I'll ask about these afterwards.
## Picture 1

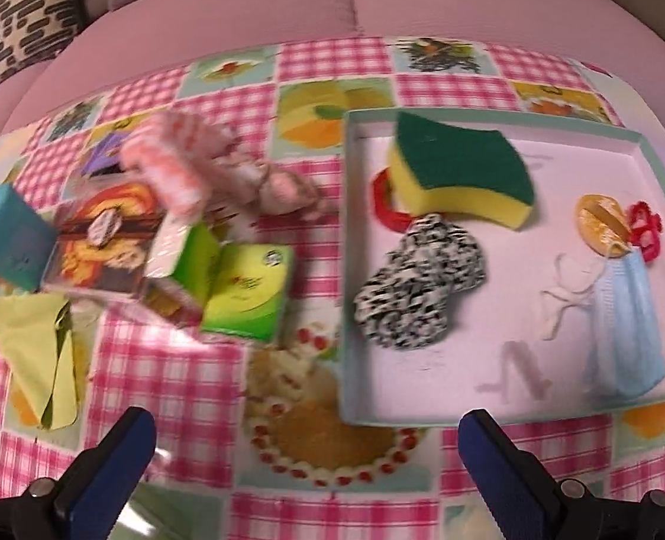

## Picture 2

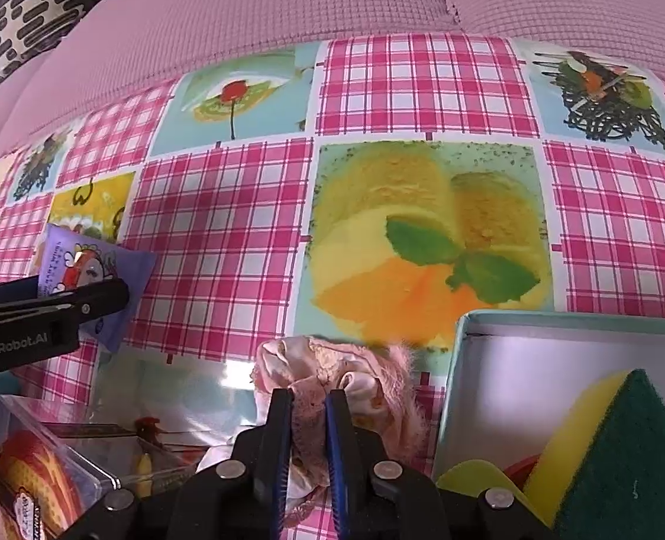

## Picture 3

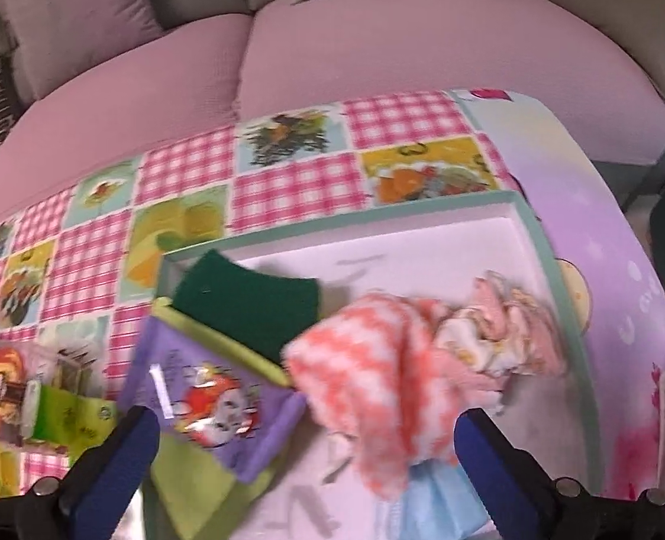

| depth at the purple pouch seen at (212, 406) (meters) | 0.178 |
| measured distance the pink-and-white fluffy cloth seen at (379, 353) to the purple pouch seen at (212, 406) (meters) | 0.094 |
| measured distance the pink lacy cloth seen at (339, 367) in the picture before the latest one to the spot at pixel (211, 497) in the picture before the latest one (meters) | 0.078 |
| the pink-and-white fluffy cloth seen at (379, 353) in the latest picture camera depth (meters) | 0.161 |
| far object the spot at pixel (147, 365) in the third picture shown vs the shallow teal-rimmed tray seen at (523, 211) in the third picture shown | shallow teal-rimmed tray seen at (523, 211) in the third picture shown |
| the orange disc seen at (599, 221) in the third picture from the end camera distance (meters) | 0.212 |
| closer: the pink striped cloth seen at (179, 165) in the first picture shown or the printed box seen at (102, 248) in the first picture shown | pink striped cloth |
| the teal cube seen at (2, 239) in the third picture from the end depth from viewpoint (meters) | 0.216 |
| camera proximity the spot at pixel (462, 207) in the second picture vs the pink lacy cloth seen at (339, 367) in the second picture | pink lacy cloth seen at (339, 367) in the second picture |
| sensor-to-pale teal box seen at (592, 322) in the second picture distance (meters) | 0.104 |
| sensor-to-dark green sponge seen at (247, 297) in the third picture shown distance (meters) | 0.229 |
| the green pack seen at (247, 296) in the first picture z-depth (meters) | 0.217 |
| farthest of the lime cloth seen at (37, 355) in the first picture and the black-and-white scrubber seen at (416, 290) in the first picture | lime cloth |
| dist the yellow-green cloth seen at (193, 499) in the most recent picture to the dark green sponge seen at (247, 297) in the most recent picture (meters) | 0.133 |
